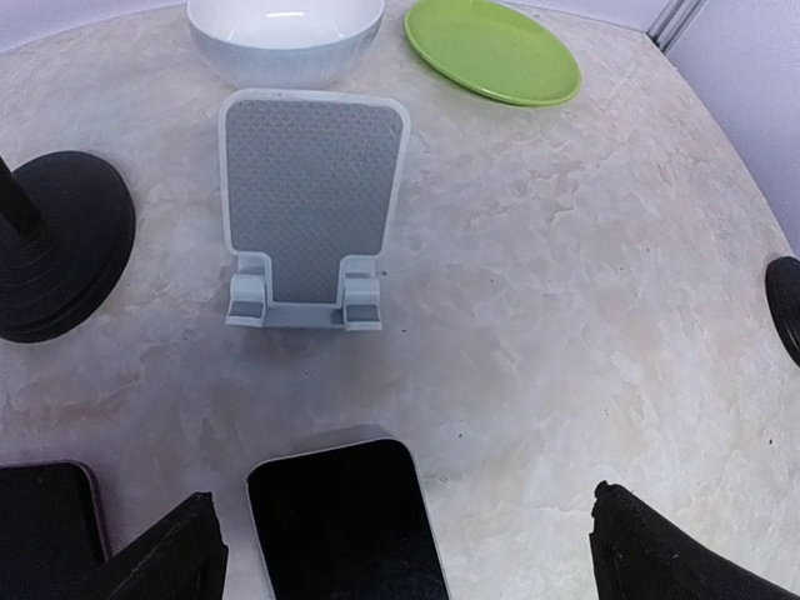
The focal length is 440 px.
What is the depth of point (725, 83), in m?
0.43
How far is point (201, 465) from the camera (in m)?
0.17
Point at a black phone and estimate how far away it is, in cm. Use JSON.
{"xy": [344, 518], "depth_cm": 16.3}
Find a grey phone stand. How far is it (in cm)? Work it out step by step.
Pixel: (314, 206)
Endpoints: (221, 206), (393, 213)
Apparent span = sqrt((393 - 221)**2 + (213 - 206)**2) = 172 px
Physical span ~ 6.5 cm
Depth = focal length * physical span / apparent span = 440 * 6.5 / 172 = 16.6 cm
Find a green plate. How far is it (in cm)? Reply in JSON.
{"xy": [494, 51], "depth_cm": 31.6}
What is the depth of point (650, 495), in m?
0.20
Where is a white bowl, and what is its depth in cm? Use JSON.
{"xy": [285, 30], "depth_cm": 25.1}
